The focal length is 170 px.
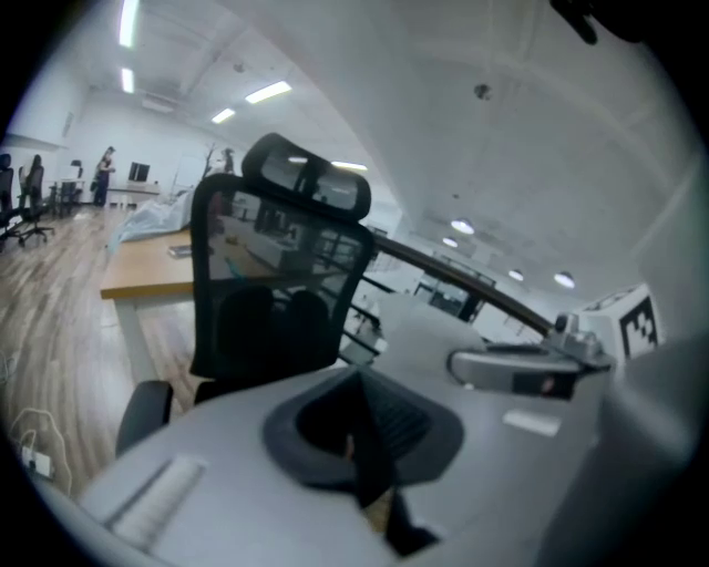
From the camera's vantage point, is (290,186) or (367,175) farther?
(367,175)

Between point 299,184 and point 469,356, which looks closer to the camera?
point 469,356

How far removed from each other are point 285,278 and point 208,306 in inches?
7.85

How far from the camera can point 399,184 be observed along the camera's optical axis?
307.1cm

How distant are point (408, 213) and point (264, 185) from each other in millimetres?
5143

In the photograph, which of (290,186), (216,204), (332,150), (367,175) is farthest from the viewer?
(367,175)

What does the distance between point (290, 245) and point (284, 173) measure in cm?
18.6

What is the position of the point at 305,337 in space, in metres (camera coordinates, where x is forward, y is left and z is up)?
(0.484, 0.153, -0.165)

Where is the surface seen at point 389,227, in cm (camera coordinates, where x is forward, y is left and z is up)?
(532.6, -113.7, 187.0)

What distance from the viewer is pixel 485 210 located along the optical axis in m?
3.59

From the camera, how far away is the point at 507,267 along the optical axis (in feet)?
15.89

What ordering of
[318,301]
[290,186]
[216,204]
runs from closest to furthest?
[216,204] → [290,186] → [318,301]

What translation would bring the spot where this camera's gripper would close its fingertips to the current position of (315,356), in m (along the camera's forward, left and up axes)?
(0.414, 0.143, -0.191)

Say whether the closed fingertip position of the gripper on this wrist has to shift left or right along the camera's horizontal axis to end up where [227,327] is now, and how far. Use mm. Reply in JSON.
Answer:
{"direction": "left", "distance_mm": 321}

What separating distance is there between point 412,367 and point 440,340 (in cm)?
3.6

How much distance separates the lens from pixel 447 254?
611.8 centimetres

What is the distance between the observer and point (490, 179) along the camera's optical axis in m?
2.61

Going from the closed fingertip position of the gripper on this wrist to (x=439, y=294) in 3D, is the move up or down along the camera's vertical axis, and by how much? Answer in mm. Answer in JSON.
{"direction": "down", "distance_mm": 350}

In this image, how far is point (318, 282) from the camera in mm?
479

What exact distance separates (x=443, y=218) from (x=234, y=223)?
6.20m

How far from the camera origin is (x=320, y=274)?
1.568 ft

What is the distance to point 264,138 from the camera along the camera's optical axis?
0.885 ft

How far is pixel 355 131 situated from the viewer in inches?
64.23

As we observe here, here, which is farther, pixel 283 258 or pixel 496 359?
pixel 283 258

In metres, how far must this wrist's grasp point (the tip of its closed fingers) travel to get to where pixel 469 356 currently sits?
0.09

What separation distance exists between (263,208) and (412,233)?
6.84m

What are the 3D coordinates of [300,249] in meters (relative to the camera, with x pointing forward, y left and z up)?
(0.429, 0.146, 0.091)
